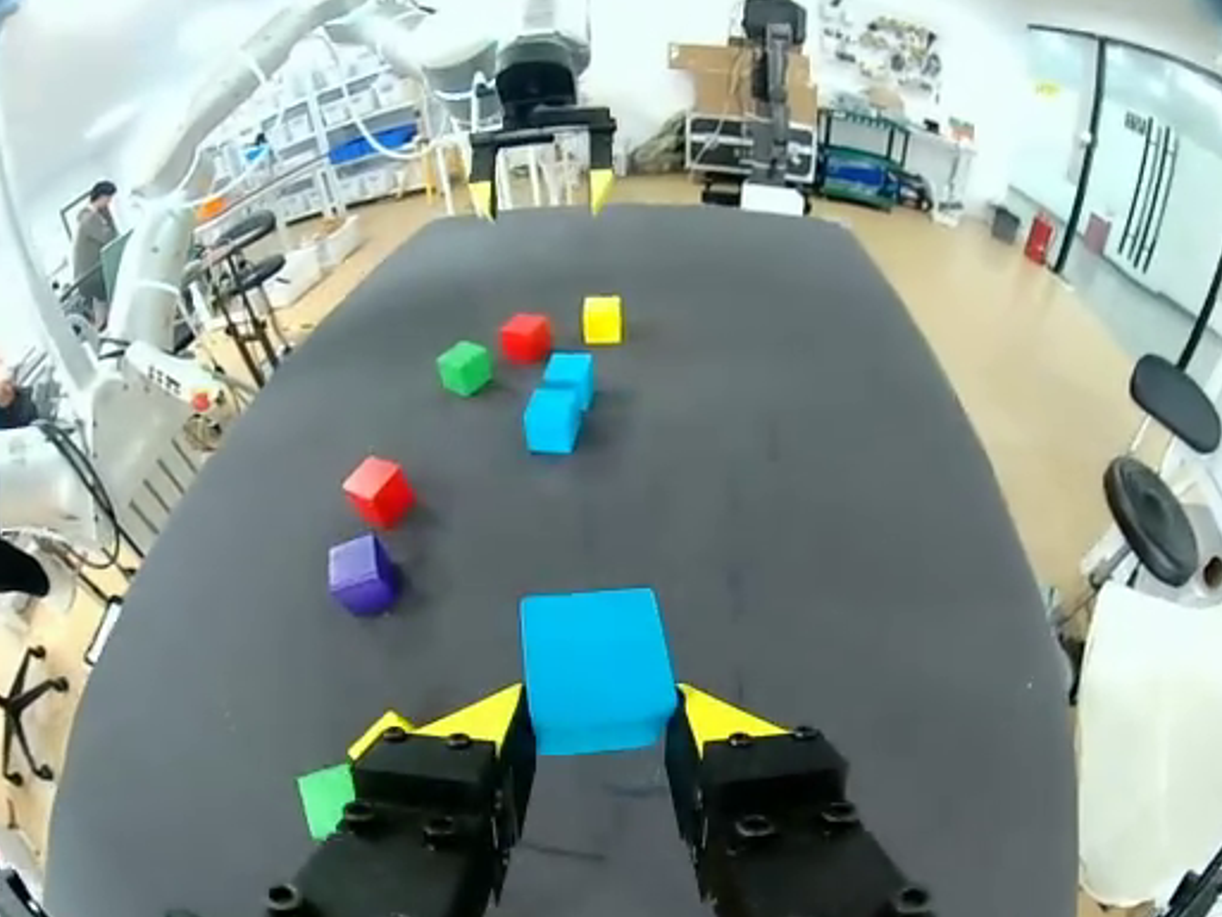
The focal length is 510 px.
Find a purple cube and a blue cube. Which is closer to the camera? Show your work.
Purple cube: at (360, 572), depth ≈ 24.3 cm
Blue cube: at (599, 682), depth ≈ 9.2 cm
Comparison: 9.2 < 24.3
Closer to the camera: blue cube
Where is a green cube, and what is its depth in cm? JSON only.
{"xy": [468, 360], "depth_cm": 36.5}
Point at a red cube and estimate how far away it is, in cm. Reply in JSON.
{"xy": [377, 489], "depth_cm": 28.1}
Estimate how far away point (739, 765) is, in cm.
7.2
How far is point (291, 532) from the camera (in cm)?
30.3
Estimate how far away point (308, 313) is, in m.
2.214
